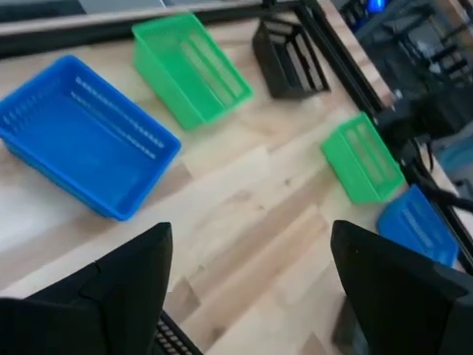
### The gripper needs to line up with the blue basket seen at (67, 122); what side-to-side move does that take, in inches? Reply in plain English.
Lining my fingers up with the blue basket seen at (67, 122) takes a sideways move of 7.6 inches to the left.

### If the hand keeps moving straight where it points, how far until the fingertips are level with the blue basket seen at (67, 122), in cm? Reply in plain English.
Projected onto the approach axis, the distance from the fingertips to the blue basket seen at (67, 122) comes to 27.4 centimeters.

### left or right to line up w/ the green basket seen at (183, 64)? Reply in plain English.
Compared with the jaws, the green basket seen at (183, 64) is off to the left.

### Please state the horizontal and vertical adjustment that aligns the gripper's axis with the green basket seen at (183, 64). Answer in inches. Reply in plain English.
The alignment correction needed for the green basket seen at (183, 64) in the gripper frame is 2.9 inches to the left and 2.2 inches up.

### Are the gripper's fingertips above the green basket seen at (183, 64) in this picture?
No.

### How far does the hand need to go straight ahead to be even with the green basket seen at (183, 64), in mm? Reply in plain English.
The approach depth from the fingertips to the green basket seen at (183, 64) is about 434 millimeters.

